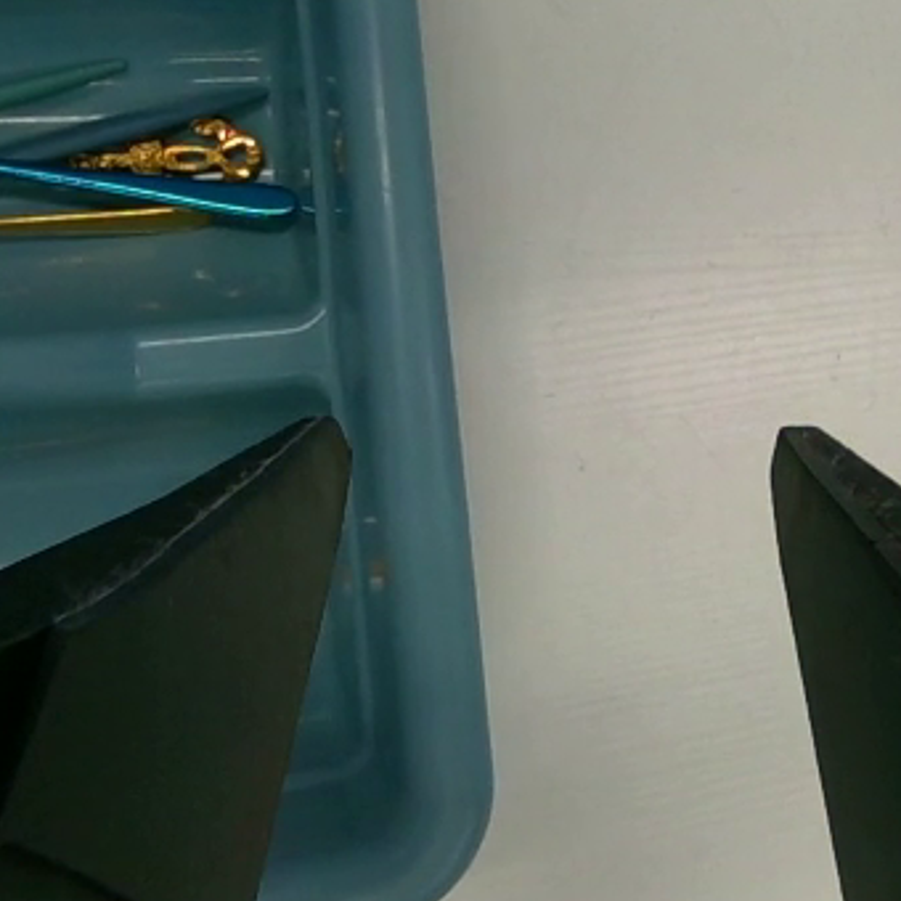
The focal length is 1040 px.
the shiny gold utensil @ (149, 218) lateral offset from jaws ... 12.8 cm left
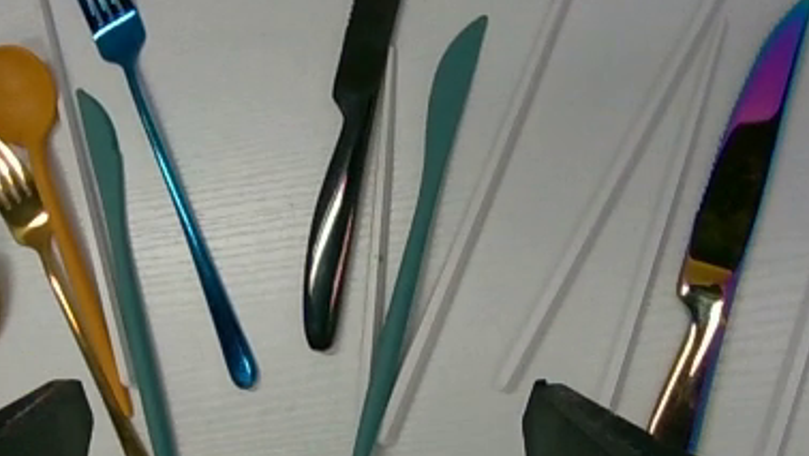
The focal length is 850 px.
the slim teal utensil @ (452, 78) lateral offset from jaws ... 5.8 cm right
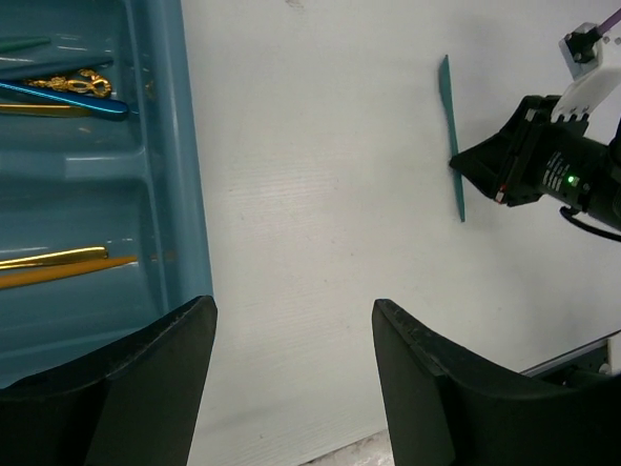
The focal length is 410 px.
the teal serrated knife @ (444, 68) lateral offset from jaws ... 15.7 cm right
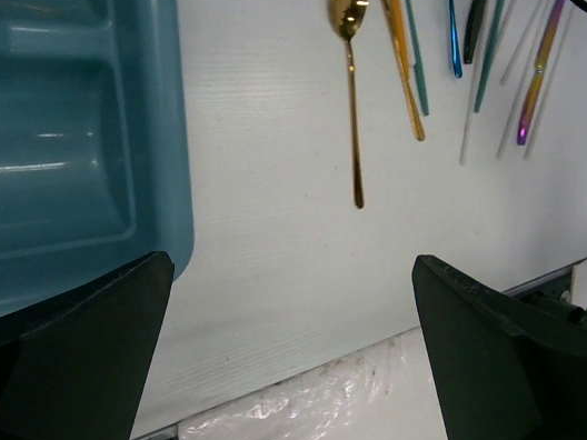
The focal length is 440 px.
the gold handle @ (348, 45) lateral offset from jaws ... 4.0 cm right
